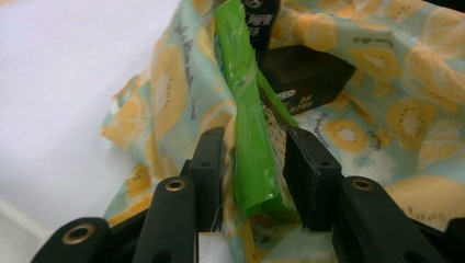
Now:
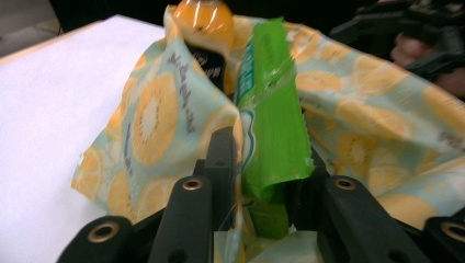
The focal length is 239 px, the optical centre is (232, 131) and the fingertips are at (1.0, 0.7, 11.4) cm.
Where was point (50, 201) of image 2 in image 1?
[80, 139]
